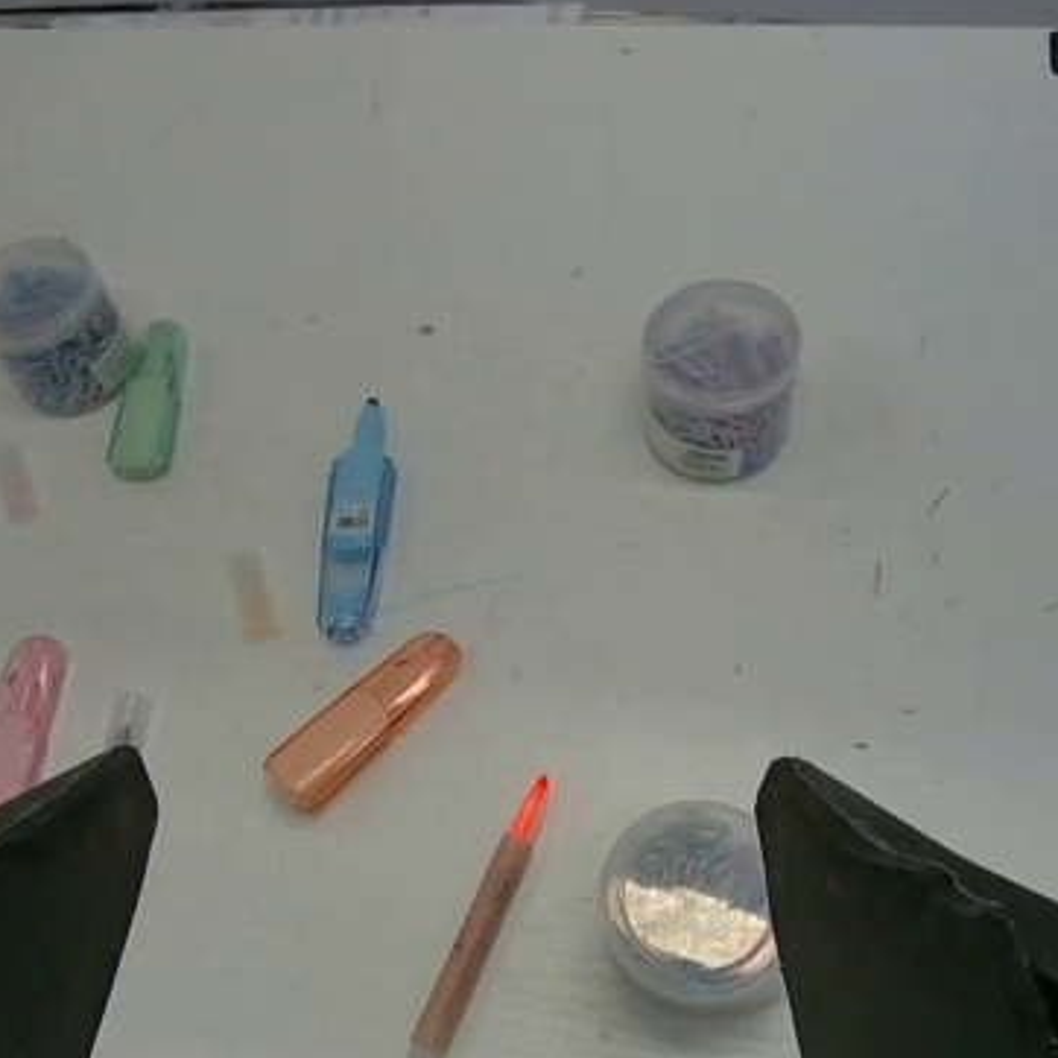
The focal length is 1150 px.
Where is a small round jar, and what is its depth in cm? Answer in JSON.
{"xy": [685, 875], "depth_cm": 34.1}
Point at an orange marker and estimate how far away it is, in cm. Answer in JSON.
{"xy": [510, 860], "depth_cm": 39.5}
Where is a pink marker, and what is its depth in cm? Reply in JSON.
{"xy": [16, 729], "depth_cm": 43.9}
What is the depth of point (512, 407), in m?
0.492
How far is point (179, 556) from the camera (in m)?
0.479
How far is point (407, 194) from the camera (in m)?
0.562
